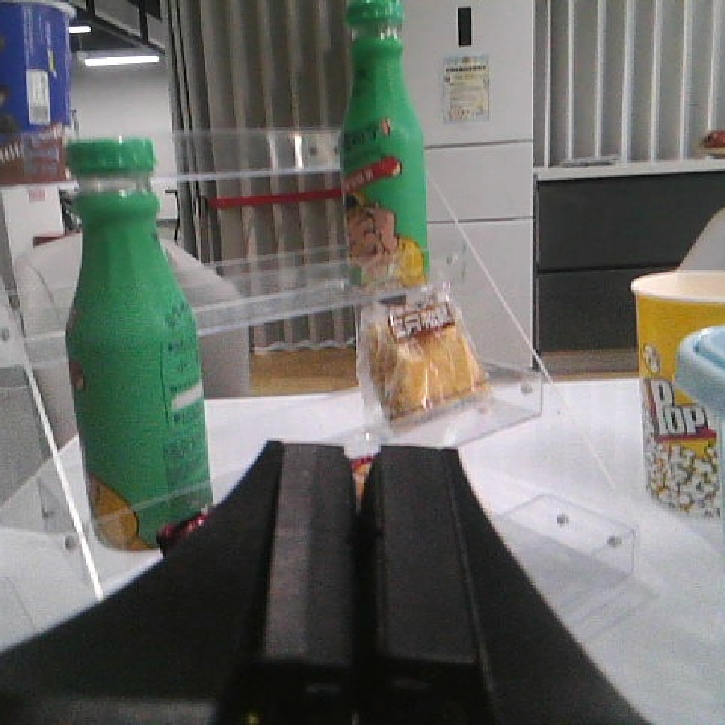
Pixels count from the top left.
If I put my fingers on the right side of the popcorn cup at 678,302, from the camera's view, are they between the popcorn cup and the green bottle at 130,331?
Answer: no
From the camera's spot, on which side of the green bottle at 130,331 should I tell someone to look for the popcorn cup, left or right?
Answer: right
Suppose someone insists the popcorn cup is not farther from the camera than the green bottle at 130,331. Are they wrong or right?
Answer: wrong
